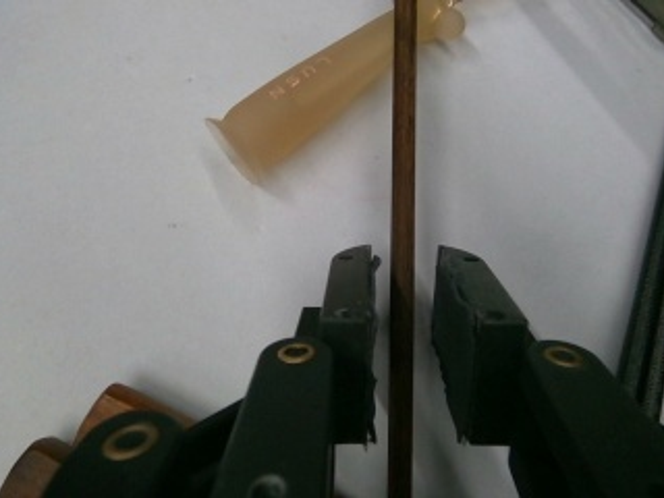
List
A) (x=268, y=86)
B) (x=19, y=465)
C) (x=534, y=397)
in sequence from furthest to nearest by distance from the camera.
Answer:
1. (x=268, y=86)
2. (x=19, y=465)
3. (x=534, y=397)

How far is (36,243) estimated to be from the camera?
0.416 feet

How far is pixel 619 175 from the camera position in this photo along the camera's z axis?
0.118 m

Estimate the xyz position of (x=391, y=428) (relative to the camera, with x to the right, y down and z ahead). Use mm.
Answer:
(13, 41, 101)

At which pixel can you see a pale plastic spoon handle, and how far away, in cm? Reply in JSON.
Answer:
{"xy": [314, 84], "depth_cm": 12.1}

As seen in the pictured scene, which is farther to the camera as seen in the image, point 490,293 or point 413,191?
point 413,191

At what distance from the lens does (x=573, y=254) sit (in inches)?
4.42

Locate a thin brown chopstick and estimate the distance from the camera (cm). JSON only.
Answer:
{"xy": [401, 133], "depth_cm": 12.1}

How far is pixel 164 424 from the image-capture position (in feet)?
0.197

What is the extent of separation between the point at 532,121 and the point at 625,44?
0.138 feet

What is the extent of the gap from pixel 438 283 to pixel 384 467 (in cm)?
4.5

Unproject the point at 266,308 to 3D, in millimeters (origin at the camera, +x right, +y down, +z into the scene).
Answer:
(-16, 15, 115)

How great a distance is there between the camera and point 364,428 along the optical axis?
73mm

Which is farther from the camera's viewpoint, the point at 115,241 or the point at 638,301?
the point at 115,241

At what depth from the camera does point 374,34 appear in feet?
0.419

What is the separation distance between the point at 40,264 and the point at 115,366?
0.037 m

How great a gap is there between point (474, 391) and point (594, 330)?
0.055 m

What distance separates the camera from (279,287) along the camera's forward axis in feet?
0.381

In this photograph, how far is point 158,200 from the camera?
12.8 centimetres
